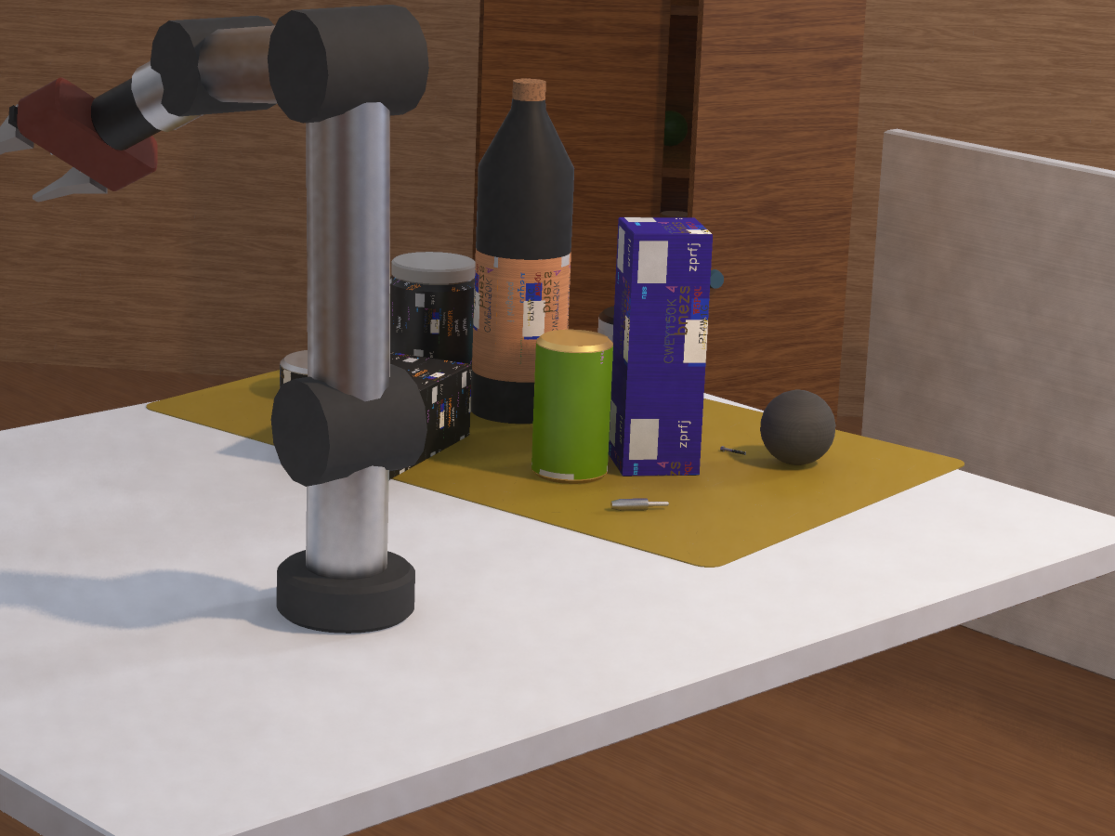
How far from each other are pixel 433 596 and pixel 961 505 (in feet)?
1.698

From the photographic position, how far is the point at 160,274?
539.7cm

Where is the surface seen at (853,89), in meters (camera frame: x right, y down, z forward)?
(0.426, -0.472, 3.818)

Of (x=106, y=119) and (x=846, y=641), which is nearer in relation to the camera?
(x=846, y=641)

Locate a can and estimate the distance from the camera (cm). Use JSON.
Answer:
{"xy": [571, 406], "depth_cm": 225.5}

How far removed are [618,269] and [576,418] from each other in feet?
0.475

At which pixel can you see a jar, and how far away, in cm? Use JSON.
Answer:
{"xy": [432, 306], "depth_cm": 247.8}

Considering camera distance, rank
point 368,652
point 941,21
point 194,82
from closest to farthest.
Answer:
1. point 368,652
2. point 194,82
3. point 941,21

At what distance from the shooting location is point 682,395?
90.27 inches

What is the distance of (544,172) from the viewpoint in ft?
7.842

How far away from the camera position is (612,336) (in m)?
2.396

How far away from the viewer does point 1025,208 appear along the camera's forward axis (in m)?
3.951

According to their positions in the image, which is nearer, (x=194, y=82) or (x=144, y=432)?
(x=194, y=82)

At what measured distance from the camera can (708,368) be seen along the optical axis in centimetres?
382.8

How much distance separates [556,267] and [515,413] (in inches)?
5.57

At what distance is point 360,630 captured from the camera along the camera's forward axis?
191.3 cm

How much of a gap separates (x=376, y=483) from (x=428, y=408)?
0.410 meters

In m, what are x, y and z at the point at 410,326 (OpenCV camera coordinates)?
(-0.138, -0.086, 2.488)

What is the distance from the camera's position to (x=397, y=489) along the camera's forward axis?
2.249 m
